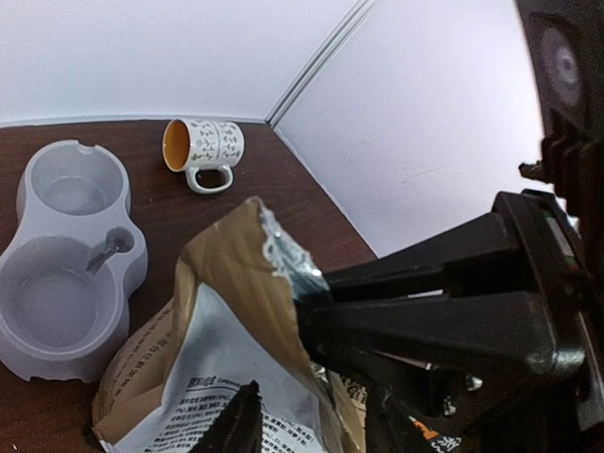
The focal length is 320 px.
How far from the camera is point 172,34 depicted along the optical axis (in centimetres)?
43.6

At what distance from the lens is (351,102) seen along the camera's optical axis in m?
0.743

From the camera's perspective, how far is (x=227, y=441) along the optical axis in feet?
0.201

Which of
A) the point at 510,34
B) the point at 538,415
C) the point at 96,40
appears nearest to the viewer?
the point at 538,415

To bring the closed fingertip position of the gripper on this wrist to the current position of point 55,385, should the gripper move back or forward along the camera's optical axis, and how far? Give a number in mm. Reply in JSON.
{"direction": "forward", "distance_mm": 117}

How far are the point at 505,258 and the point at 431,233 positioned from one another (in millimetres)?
662

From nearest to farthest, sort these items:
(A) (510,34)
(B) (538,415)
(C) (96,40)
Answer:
(B) (538,415) < (C) (96,40) < (A) (510,34)

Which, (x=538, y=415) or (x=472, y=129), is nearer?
(x=538, y=415)

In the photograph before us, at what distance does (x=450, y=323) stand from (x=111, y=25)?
55.1cm

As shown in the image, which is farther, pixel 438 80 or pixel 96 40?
pixel 438 80

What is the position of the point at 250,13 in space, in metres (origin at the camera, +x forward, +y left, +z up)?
(0.503, 0.116, 0.429)

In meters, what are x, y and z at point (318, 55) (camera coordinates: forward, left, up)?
(0.736, -0.020, 0.470)

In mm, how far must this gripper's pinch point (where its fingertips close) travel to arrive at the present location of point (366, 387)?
18

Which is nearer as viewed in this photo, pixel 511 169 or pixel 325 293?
pixel 325 293

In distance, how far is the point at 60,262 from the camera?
26.7 cm

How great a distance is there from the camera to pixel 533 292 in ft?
0.238

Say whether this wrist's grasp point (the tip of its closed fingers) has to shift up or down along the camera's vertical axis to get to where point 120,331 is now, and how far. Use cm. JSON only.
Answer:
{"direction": "down", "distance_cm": 3.9}

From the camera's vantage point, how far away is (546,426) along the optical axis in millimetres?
62

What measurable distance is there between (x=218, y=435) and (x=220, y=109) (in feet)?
2.434

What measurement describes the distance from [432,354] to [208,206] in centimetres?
47.3

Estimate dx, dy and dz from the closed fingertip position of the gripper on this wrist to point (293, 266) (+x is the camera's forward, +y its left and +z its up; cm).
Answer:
(0.6, 0.7, 4.3)

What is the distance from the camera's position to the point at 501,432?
0.076 meters

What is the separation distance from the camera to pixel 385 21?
646 millimetres

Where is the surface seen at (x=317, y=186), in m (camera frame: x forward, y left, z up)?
(0.772, -0.017, 0.122)

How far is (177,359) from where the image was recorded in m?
0.105

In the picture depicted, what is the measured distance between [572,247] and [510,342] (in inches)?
1.93
